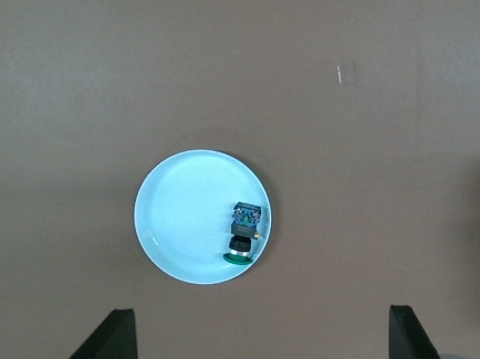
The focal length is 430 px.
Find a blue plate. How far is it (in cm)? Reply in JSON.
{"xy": [173, 225], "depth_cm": 59.0}
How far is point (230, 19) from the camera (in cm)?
56.8
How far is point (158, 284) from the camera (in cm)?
60.1
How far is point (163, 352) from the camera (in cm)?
61.0
